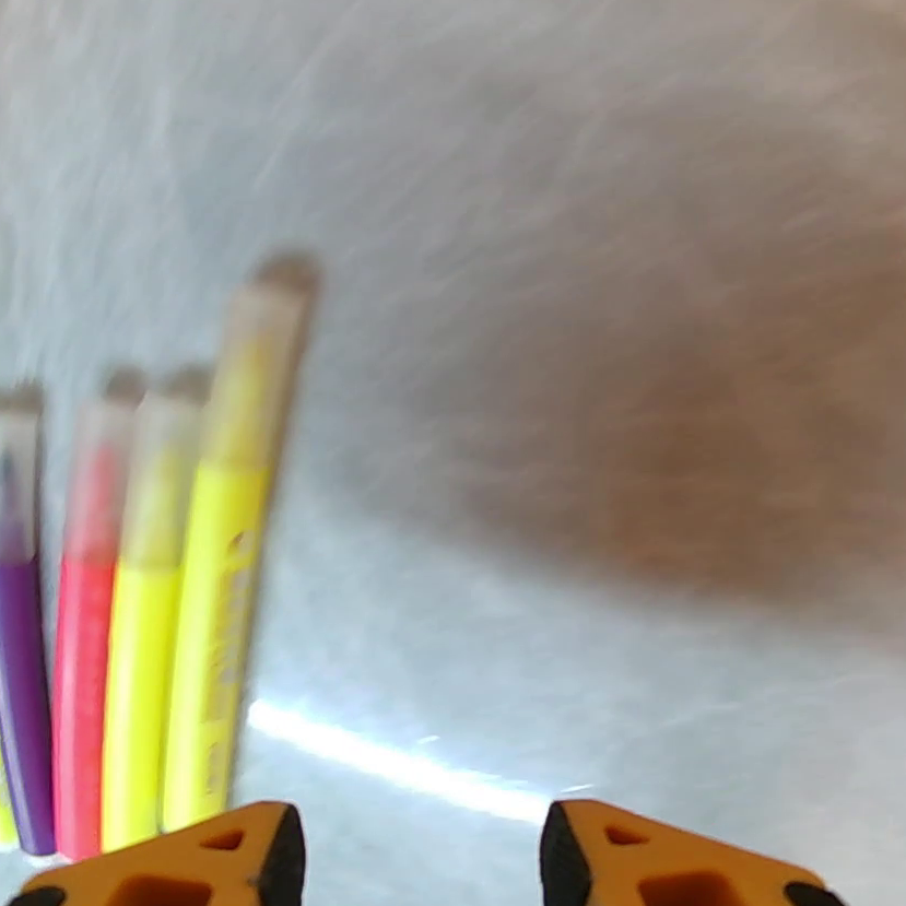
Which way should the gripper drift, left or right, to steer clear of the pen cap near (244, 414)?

Right.

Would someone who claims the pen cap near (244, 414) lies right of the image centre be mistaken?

Yes.

